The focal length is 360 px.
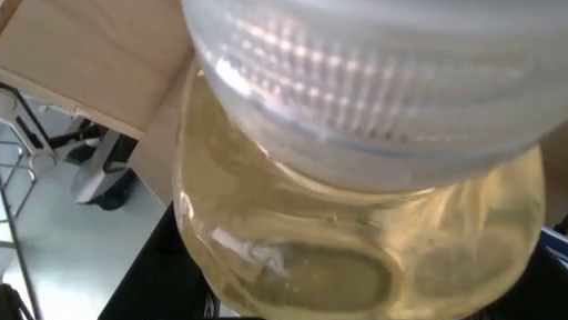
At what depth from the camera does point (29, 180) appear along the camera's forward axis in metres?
2.75

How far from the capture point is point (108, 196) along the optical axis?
188.1 centimetres

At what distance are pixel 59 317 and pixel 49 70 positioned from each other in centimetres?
190.2

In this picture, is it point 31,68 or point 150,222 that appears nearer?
point 31,68

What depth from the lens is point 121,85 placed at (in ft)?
2.12

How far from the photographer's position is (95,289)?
1.88 meters

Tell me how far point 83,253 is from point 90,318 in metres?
0.38

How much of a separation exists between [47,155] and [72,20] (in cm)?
142.5

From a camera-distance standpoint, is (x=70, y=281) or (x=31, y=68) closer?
(x=31, y=68)

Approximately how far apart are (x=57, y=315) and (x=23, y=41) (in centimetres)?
195.9

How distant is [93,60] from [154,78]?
104 mm

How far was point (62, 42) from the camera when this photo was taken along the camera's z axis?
565mm

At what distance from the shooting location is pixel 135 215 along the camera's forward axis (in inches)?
74.87

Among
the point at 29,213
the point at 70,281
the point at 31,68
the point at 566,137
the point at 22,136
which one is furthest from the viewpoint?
the point at 29,213

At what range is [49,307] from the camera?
6.722 ft

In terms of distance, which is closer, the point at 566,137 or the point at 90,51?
the point at 566,137

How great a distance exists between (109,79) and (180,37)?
143 mm

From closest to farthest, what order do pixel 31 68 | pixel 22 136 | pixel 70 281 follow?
1. pixel 31 68
2. pixel 22 136
3. pixel 70 281

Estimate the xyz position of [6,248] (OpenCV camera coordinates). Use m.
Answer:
(-1.853, 0.590, 2.449)

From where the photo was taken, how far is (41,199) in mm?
2550

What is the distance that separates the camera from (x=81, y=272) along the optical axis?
1998 millimetres

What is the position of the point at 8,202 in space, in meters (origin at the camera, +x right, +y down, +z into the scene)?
(-2.095, 0.326, 2.794)

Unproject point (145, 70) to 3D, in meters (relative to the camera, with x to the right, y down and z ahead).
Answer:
(-0.246, -0.160, 0.656)
